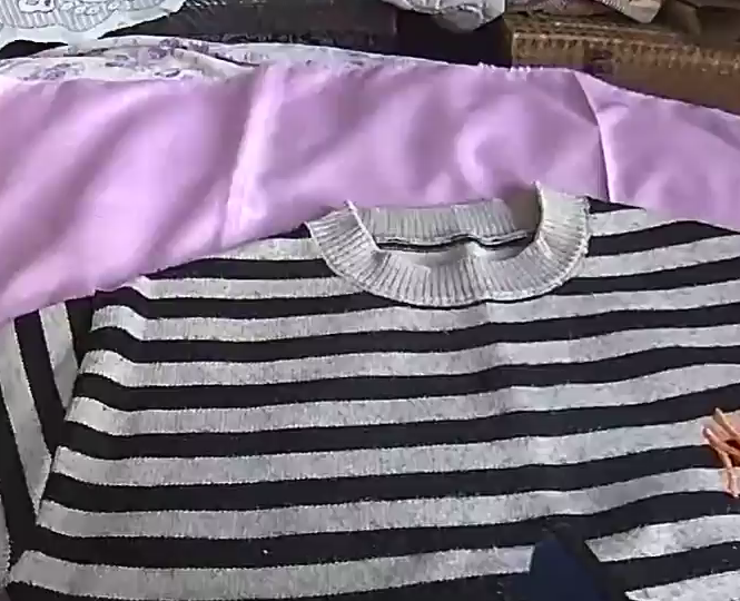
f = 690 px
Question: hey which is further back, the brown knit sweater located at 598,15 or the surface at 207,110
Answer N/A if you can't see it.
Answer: N/A

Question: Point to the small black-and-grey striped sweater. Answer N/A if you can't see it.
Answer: 367,504

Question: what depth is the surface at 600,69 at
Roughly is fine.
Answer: 23 inches

